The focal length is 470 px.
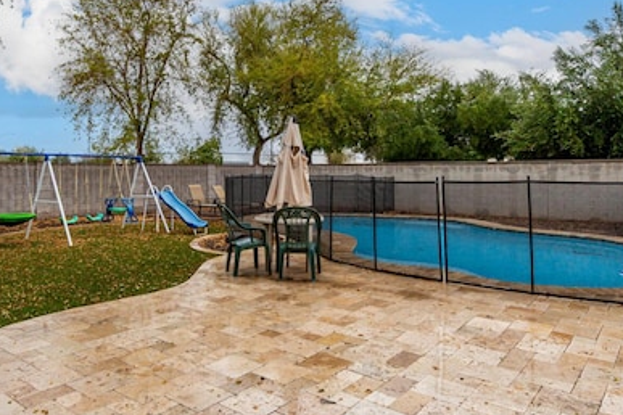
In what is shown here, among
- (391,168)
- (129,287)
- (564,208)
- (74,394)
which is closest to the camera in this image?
(74,394)

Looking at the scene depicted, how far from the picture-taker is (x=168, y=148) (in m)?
17.3

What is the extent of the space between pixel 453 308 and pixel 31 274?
5.06 metres

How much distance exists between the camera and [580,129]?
14851 mm

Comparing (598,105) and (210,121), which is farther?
(210,121)

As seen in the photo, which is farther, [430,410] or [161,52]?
[161,52]

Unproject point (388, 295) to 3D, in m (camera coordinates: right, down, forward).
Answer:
(0.80, 0.93, 5.39)

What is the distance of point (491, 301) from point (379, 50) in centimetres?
1766

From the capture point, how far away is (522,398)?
3.07 m

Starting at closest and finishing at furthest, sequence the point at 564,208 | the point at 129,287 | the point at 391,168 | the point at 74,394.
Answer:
the point at 74,394 < the point at 129,287 < the point at 564,208 < the point at 391,168

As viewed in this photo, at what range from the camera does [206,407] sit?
2719mm

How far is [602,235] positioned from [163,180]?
37.3 ft

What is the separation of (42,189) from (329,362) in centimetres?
1119

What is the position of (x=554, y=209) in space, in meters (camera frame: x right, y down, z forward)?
(6.25, -0.01, 13.34)

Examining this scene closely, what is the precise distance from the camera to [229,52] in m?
18.1

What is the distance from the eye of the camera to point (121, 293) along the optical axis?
5.09 meters

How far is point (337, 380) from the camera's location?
3162mm

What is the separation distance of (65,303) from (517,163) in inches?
498

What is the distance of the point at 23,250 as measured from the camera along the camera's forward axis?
761 centimetres

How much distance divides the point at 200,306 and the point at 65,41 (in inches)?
530

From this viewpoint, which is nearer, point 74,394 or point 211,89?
point 74,394

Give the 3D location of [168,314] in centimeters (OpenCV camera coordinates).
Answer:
(-137, 100, 442)

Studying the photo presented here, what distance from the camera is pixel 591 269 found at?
347 inches
